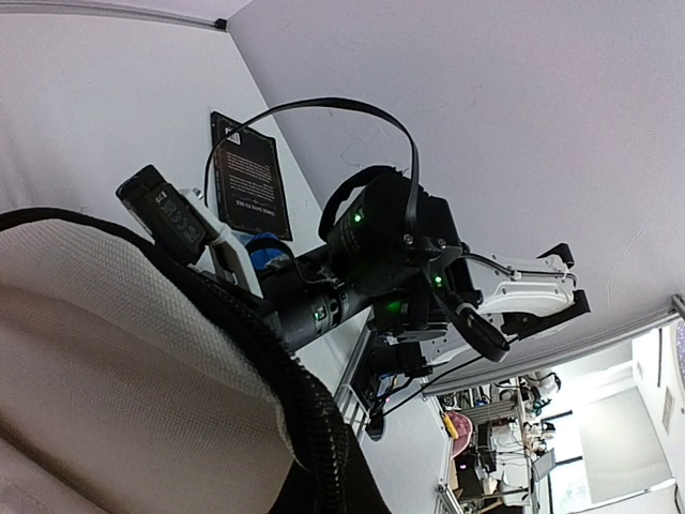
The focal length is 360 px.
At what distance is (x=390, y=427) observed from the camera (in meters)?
0.707

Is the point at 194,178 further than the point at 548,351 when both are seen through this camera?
No

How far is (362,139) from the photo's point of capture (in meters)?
0.727

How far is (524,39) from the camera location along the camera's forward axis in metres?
0.545

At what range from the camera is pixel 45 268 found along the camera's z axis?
8.3cm

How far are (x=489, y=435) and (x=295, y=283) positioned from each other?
3568 millimetres

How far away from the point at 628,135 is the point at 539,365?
0.575 m

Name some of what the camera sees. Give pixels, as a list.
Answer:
- cream fabric (97, 365)

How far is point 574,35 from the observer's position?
50.6cm

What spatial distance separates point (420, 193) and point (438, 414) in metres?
0.972

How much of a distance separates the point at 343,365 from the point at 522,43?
2.297 feet

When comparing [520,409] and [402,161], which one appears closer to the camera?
[402,161]

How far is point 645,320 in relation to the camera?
2.147ft

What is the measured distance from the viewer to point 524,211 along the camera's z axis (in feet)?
2.211

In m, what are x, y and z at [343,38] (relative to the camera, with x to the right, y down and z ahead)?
(0.020, -0.429, 0.654)

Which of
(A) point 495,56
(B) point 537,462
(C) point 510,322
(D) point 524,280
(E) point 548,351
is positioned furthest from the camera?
(B) point 537,462

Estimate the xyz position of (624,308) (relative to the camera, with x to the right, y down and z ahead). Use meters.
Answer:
(0.692, 0.139, 0.668)

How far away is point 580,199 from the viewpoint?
2.047ft
